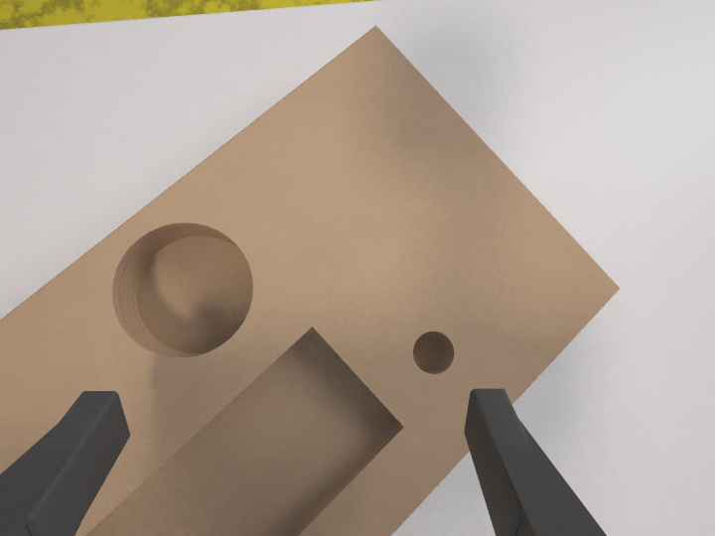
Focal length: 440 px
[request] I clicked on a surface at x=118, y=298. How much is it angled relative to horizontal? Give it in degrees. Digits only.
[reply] 90
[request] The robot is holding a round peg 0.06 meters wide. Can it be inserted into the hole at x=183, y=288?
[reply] No
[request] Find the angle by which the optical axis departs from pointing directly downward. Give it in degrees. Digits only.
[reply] 10
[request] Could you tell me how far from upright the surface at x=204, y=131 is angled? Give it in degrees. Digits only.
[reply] 90
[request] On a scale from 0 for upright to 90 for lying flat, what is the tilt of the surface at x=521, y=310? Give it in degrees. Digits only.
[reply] 90
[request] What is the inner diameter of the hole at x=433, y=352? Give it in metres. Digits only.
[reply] 0.01
